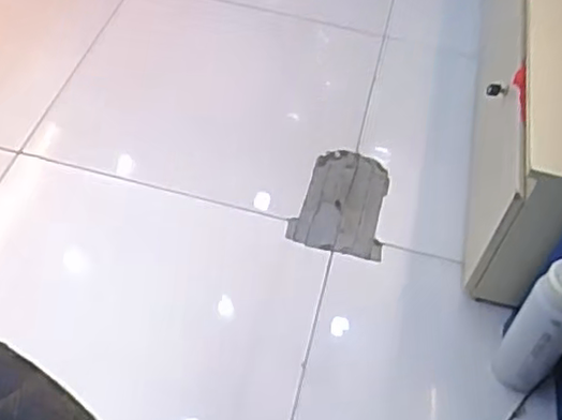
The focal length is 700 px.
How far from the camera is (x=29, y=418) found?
0.871 feet

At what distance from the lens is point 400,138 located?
200.1 centimetres

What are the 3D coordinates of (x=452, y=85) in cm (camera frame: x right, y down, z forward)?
(45.3, -33.1, 189.4)

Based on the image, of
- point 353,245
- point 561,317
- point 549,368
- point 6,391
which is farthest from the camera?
point 353,245

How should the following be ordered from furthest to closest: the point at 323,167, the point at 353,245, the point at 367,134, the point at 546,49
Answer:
the point at 367,134 → the point at 546,49 → the point at 323,167 → the point at 353,245

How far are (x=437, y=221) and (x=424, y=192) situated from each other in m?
0.090

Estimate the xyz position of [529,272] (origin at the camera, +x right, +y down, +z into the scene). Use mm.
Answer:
(399, 101, 1146)

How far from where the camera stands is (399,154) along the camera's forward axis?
201.7 cm

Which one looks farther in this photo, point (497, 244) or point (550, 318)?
point (497, 244)

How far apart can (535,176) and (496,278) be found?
0.795 ft

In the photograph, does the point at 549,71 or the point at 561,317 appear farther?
the point at 549,71

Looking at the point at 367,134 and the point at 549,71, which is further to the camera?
the point at 367,134

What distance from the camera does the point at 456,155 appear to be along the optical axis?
1.968m

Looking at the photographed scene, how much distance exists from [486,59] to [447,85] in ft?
0.413

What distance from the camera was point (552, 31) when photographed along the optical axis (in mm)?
1580

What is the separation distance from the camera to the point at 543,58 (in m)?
1.602

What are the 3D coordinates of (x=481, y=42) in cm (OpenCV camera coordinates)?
(50.4, -42.3, 180.7)

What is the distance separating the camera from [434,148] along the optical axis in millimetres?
1980

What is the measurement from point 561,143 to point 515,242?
20.52 inches

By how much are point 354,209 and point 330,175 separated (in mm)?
104

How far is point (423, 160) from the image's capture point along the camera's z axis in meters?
2.005

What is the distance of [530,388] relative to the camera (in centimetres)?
107.0

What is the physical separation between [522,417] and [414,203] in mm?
1021
